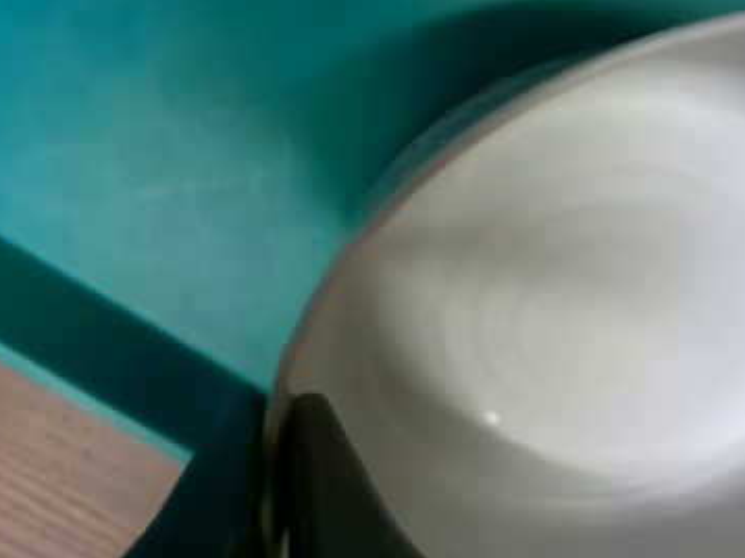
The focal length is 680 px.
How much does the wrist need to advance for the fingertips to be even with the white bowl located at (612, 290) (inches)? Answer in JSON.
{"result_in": 1}

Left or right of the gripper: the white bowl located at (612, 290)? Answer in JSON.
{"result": "right"}

